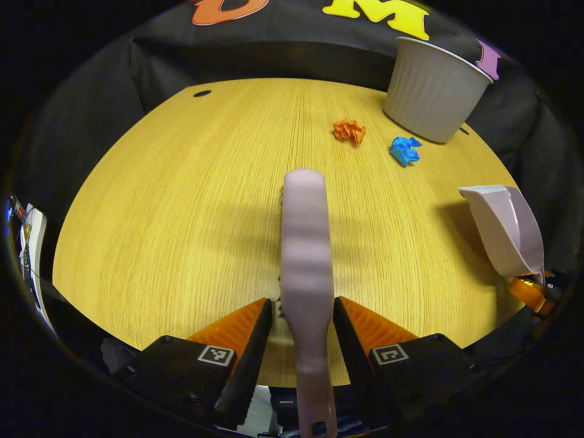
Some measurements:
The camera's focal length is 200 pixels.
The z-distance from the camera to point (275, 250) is 17 cm.
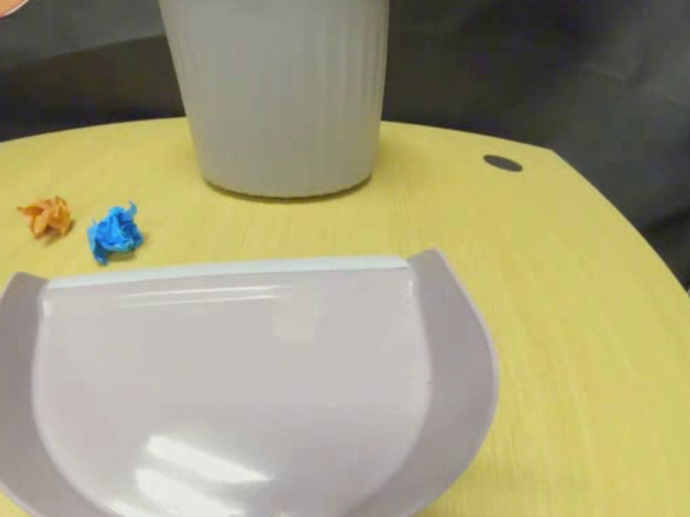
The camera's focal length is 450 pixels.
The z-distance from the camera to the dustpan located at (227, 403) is 16 cm.
